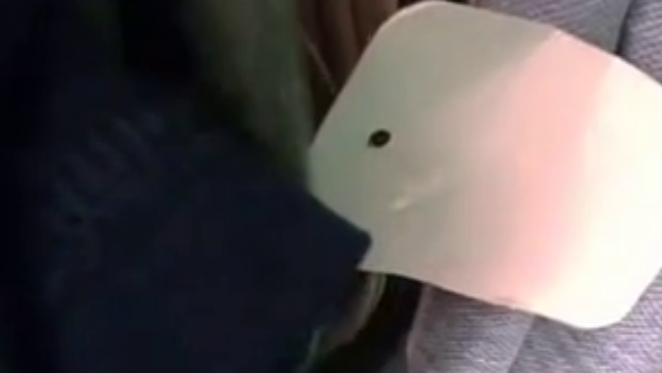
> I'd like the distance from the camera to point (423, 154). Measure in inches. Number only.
3.6
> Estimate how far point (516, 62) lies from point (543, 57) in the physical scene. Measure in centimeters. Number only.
0.3
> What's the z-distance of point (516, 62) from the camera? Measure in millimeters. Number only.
86
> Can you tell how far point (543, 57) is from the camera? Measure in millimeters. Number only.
85
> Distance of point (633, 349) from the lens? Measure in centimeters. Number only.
9.2
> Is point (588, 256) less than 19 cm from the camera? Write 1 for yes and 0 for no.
1
